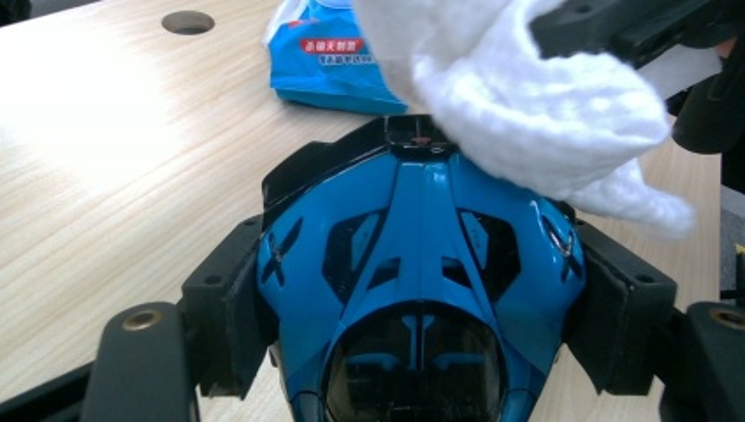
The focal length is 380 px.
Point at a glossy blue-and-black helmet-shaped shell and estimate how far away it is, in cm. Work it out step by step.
Position in the image: (420, 264)
Endpoints: (257, 268), (582, 268)
Span in pixels = 582 - 257 = 325 px
Physical span ~ 6.2 cm
Depth = focal length * physical span / span in pixels = 380 * 6.2 / 325 = 7.2 cm
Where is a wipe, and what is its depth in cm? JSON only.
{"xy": [554, 120], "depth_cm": 7.4}
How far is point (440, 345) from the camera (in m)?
0.070
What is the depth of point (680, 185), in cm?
34.6
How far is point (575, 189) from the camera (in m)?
0.068
